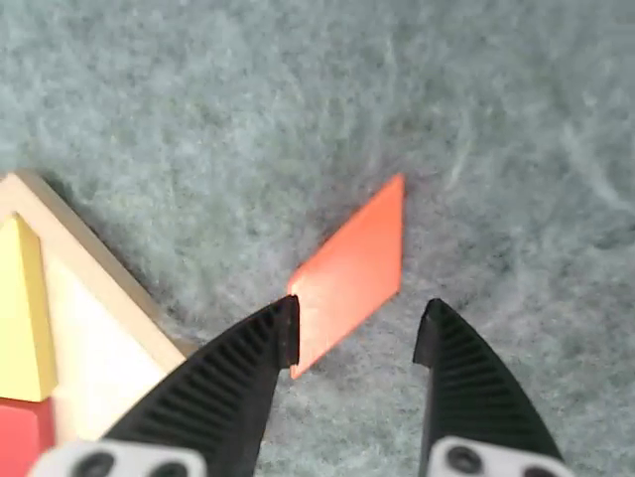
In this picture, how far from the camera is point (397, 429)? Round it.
16 cm, roughly.

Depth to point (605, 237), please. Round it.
13 cm from the camera.

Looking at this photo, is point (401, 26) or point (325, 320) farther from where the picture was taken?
Looks like point (325, 320).

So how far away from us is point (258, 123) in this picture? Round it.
I'd estimate 14 cm.

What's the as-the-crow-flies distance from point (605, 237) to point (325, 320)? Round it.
It comes to 9 cm.

